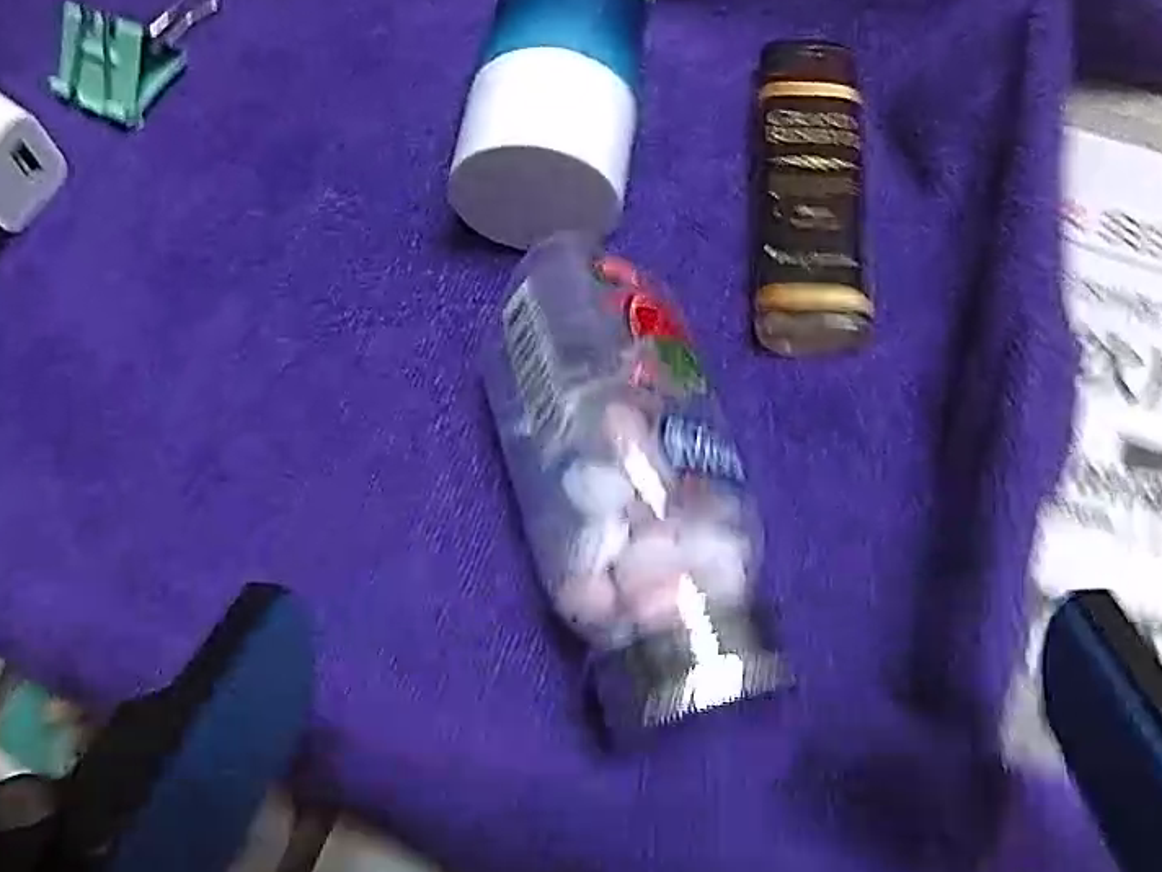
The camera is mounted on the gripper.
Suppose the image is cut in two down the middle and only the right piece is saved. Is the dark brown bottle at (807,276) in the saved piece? yes
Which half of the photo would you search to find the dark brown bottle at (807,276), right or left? right
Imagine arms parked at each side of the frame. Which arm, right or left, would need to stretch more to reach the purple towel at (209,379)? right
